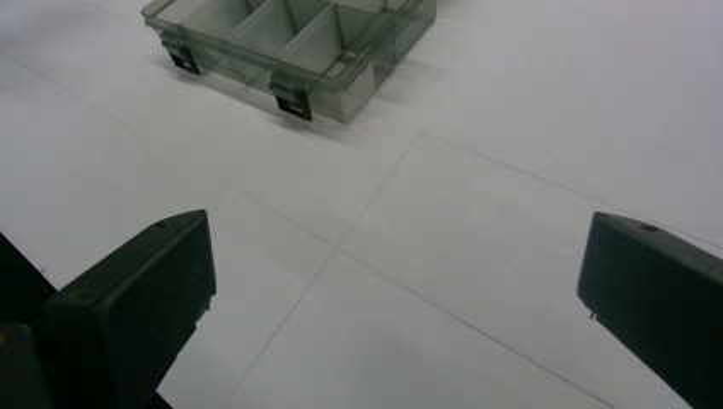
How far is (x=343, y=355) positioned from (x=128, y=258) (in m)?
0.133

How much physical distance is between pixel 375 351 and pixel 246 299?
76 millimetres

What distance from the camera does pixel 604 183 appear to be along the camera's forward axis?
0.664ft

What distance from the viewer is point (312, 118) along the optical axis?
25.8 cm

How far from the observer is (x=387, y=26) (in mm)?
229

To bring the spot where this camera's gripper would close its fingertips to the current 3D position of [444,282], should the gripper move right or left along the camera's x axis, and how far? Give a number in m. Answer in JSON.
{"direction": "right", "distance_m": 0.034}

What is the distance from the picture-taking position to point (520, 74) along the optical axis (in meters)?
0.251

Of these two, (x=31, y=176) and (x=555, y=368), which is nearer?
(x=555, y=368)

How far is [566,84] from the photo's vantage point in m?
0.241

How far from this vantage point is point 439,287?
188 mm

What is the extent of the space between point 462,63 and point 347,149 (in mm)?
107

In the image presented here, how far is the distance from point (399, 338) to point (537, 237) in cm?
8.8

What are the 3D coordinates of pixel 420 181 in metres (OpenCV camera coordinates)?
(0.035, -0.013, 0.221)

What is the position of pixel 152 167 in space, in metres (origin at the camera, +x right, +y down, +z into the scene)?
(-0.147, -0.025, 0.260)

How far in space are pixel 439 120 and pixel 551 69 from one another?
8.7 cm

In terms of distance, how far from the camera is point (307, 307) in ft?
0.633

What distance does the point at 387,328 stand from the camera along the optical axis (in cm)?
18.2

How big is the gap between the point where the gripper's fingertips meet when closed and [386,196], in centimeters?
10.7

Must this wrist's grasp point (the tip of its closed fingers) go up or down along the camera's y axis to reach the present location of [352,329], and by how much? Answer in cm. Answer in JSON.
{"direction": "down", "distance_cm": 5.6}

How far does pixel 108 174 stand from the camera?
0.264m

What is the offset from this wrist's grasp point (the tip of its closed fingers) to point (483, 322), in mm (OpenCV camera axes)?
(49, 50, 64)

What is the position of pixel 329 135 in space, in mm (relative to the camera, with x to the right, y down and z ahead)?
(-21, -46, 249)

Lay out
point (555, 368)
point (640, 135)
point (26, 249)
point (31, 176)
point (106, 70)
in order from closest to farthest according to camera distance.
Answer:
point (555, 368), point (640, 135), point (26, 249), point (31, 176), point (106, 70)

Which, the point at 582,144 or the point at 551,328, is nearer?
the point at 551,328

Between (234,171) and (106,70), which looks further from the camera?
(106,70)

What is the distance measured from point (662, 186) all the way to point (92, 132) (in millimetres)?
387

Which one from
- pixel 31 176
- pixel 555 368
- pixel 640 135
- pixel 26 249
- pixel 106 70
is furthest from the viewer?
pixel 106 70
